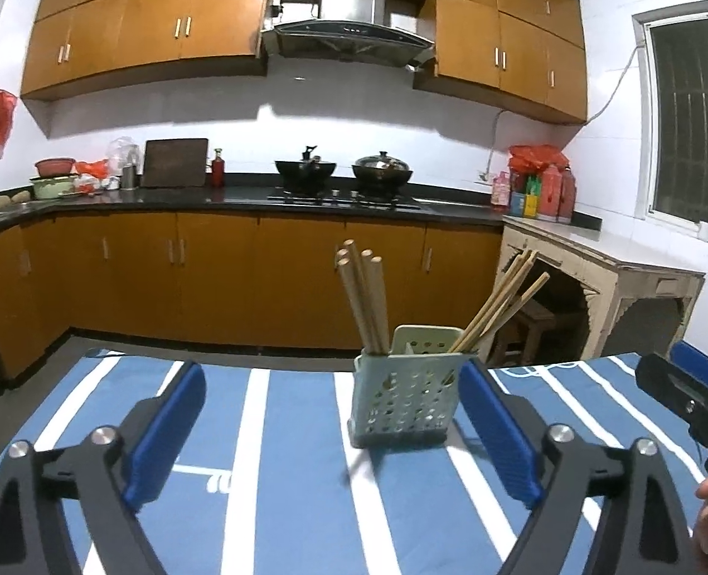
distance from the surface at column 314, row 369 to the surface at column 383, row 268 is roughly 2 feet
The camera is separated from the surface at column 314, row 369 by 5 feet.
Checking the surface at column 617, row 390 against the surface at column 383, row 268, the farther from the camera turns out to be the surface at column 383, row 268.
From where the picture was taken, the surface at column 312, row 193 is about 5 feet away.
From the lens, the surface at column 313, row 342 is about 6 feet away.
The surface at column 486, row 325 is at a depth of 1 foot.
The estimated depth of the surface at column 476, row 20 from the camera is 5 feet.
